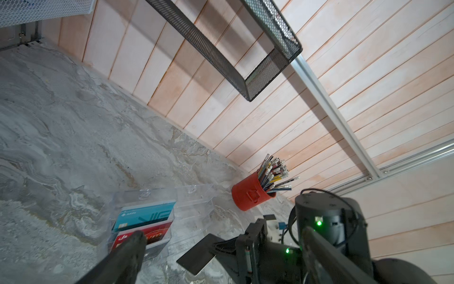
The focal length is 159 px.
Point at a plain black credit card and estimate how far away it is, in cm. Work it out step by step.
Pixel: (196, 254)
Edge pixels: (194, 245), (210, 260)
Apparent span = √((210 − 194)² + (260 − 245)²) = 22 px
Physical span ≈ 4.0 cm
Depth = focal length × physical span / apparent span = 159 × 4.0 / 22 = 28.9 cm
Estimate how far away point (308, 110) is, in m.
0.546
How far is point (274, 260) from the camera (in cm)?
22.1
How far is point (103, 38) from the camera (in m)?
0.406
